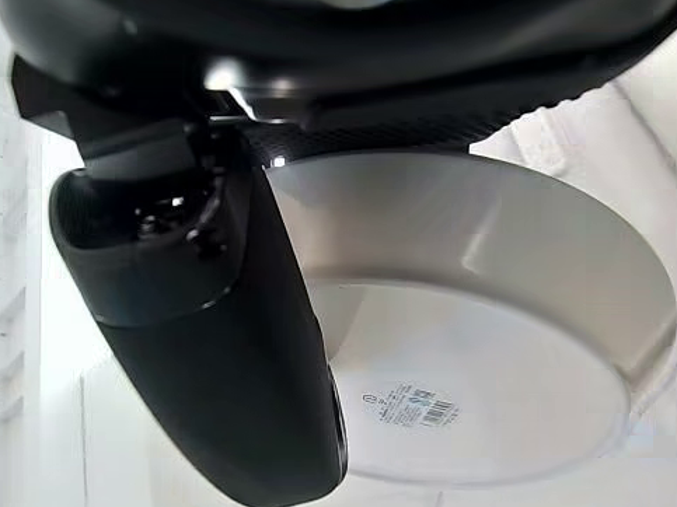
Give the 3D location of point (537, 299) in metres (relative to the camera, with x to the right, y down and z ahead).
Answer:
(0.052, 0.012, 0.115)

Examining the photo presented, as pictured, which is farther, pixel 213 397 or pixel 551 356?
pixel 551 356

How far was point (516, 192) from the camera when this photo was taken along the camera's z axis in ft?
0.38

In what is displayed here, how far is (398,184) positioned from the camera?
0.369ft

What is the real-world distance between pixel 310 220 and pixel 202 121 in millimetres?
60

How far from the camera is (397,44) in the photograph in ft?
0.16

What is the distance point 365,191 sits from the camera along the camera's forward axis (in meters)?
0.11

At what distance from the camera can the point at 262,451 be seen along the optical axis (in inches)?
2.93

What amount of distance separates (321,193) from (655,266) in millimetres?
105

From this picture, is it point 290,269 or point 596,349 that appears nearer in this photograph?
point 290,269

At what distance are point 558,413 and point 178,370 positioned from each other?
0.447ft

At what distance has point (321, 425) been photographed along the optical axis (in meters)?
0.08

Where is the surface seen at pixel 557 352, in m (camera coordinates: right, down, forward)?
(0.062, 0.028, 0.124)

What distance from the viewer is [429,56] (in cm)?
5.1

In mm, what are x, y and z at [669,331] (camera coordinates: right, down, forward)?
(106, 25, 141)

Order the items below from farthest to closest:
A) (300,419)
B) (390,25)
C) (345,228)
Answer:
(345,228) → (300,419) → (390,25)

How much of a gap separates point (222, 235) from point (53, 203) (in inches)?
0.97

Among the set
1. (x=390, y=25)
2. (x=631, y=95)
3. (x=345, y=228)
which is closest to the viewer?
(x=390, y=25)

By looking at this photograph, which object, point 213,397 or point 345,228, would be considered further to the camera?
point 345,228

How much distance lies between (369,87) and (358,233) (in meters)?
0.06

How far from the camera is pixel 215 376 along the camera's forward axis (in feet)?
0.21

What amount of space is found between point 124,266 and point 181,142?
18mm

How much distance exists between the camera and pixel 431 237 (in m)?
0.11
